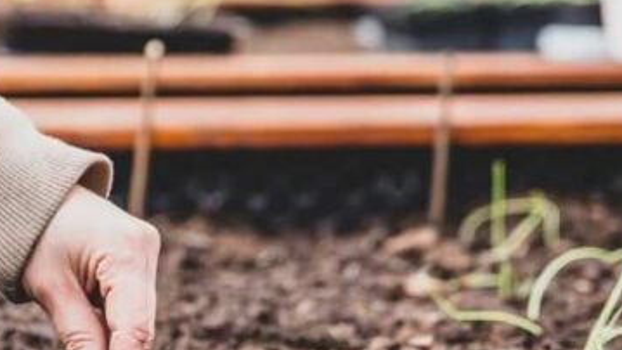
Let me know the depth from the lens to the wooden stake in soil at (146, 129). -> The wooden stake in soil at (146, 129) sits about 1.60 m away.
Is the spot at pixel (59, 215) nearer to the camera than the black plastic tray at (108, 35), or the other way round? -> That would be the spot at pixel (59, 215).
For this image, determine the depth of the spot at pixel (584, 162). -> Roughly 1.65 m.
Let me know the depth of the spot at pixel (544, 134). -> 1.61 m, roughly.
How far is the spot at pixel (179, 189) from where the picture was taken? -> The spot at pixel (179, 189) sits about 1.67 m away.
